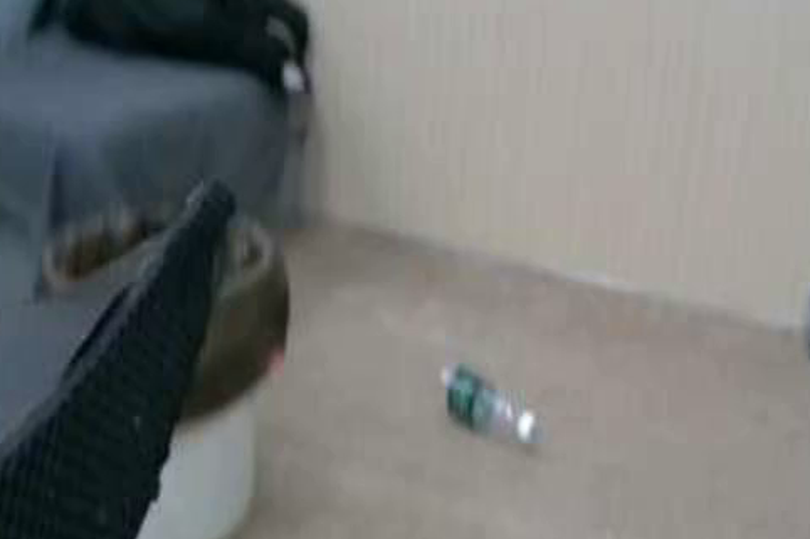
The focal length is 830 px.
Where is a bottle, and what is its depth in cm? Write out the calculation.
Pixel: (478, 407)
Endpoints: (442, 379), (532, 444)
Size in the image = sqrt((532 - 442)**2 + (444 - 379)**2) = 111 px
Real size ~ 16.0 cm
Depth = focal length * real size / size in the image = 830 * 16.0 / 111 = 119.6 cm
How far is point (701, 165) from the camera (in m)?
1.776
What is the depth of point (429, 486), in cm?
113.0
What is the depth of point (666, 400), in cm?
143.1
